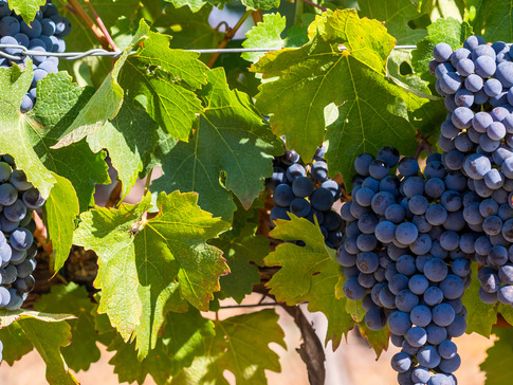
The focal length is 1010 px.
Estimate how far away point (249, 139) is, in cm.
75.4
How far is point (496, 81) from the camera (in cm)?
65.4
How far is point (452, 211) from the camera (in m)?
0.663
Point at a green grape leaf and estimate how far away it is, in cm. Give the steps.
Location: (335, 92)
Edge pixels: (299, 48), (401, 151)
Size in the image = sqrt((401 - 299)**2 + (151 - 48)**2) = 145 px
Real size ~ 10.2 cm
Distance = focal length * real size / size in the image = 1010 * 10.2 / 145 = 71.0 cm
